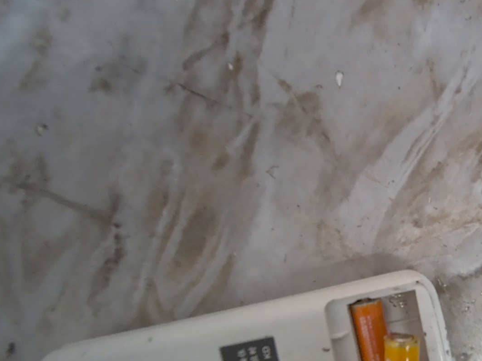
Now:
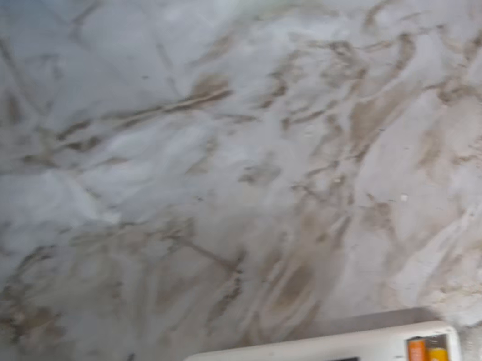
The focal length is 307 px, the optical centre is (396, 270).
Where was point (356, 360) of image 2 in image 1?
[269, 341]
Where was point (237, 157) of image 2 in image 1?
[81, 53]
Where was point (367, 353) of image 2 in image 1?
[286, 331]
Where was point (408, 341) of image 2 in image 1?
[350, 306]
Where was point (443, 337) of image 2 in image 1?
[410, 295]
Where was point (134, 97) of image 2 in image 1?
out of view
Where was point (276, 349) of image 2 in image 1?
[158, 331]
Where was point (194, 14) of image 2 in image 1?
out of view
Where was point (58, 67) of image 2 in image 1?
out of view
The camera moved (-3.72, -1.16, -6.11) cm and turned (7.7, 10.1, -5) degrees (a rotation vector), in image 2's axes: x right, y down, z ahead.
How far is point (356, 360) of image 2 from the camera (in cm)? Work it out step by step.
Match in image 1: (269, 341)
Lens distortion: small, but non-square pixels can throw off triangulation
Depth ≈ 14.3 cm
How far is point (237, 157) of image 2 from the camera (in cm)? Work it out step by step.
Match in image 1: (81, 53)
Lens distortion: small, but non-square pixels can throw off triangulation
Depth ≈ 15.3 cm
